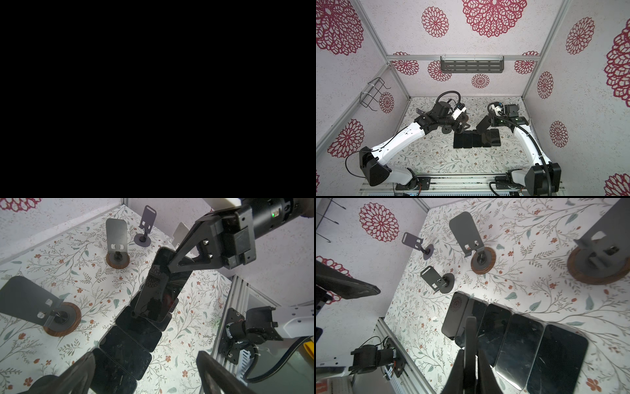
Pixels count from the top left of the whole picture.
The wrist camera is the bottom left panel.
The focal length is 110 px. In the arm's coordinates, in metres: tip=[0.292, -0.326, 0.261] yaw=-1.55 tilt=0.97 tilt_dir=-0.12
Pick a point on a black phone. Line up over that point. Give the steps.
Black phone: at (161, 293)
Where the gripper would land: (129, 357)
Offset right in the picture ≈ 0.046 m
Offset up in the picture ≈ 0.107 m
Picture right, in the arm's axes = (cos(yaw), sin(yaw)) = (cos(-1.55), sin(-1.55)) = (0.021, -1.000)
Picture up, in the arm's axes = (-sin(yaw), cos(yaw)) = (1.000, 0.021)
Move = offset right × picture right + offset up × picture up = 0.046 × (0.021, -1.000) + 0.107 × (1.000, 0.021) = (0.108, -0.044) m
Goal = tip + move = (0.292, -0.326) + (0.108, -0.044) = (0.400, -0.370) m
Length of the move = √(0.108² + (-0.044)²) = 0.117 m
Lined up before moving (within 0.02 m)? 0.117 ≥ 0.02, so no
